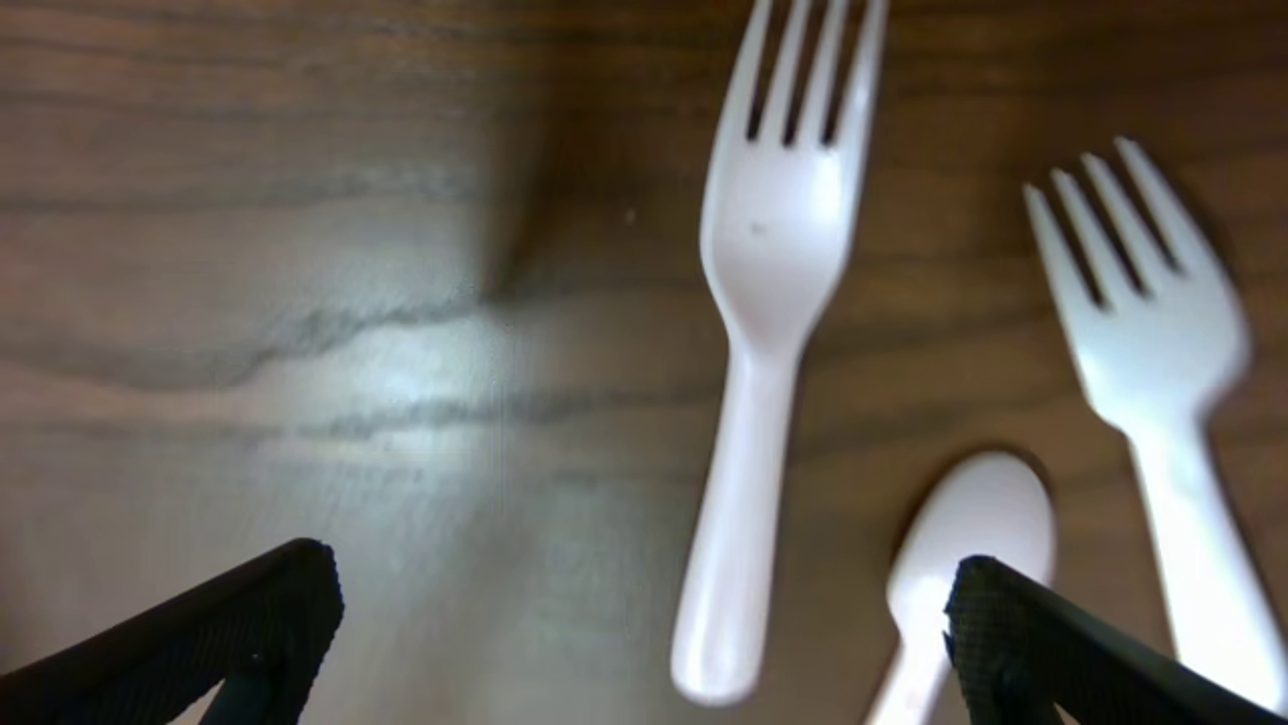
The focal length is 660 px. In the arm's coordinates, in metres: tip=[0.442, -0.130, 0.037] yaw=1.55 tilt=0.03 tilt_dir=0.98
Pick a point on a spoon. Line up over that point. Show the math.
Spoon: at (987, 516)
Where the gripper would land: (633, 427)
Gap right in the picture ≈ 0.077 m
Gap up in the picture ≈ -0.020 m
Picture right, in the arm's axes = (cos(yaw), sin(yaw)) = (cos(1.55), sin(1.55)) = (0.021, 1.000)
Picture up, in the arm's axes = (-sin(yaw), cos(yaw)) = (-1.000, 0.021)
Move = gap right × picture right + gap up × picture up = 0.077 × (0.021, 1.000) + (-0.020) × (-1.000, 0.021) = (0.022, 0.077) m
Goal = tip + move = (0.442, -0.130) + (0.022, 0.077) = (0.464, -0.053) m
Distance to move = √(0.022² + 0.077²) = 0.080 m
Already lined up (within 0.02 m)? 0.080 ≥ 0.02, so no
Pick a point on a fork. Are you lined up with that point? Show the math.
Fork: at (1160, 345)
Where the gripper would land: (633, 427)
Gap right in the picture ≈ 0.099 m
Gap up in the picture ≈ 0.023 m
Picture right, in the arm's axes = (cos(yaw), sin(yaw)) = (cos(1.55), sin(1.55)) = (0.021, 1.000)
Picture up, in the arm's axes = (-sin(yaw), cos(yaw)) = (-1.000, 0.021)
Move = gap right × picture right + gap up × picture up = 0.099 × (0.021, 1.000) + 0.023 × (-1.000, 0.021) = (-0.021, 0.099) m
Goal = tip + move = (0.442, -0.130) + (-0.021, 0.099) = (0.421, -0.031) m
Distance to move = √((-0.021)² + 0.099²) = 0.101 m
Lined up (within 0.02 m)? 0.101 ≥ 0.02, so no
